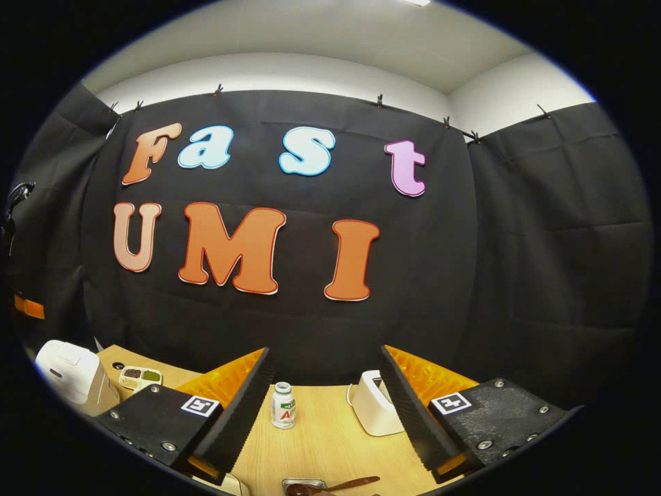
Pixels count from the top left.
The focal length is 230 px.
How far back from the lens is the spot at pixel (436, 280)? 0.783 m
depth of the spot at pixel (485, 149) 0.770 m
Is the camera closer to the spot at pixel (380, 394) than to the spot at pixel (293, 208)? Yes
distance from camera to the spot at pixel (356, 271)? 0.735 m
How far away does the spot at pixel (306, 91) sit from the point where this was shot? 0.732 m
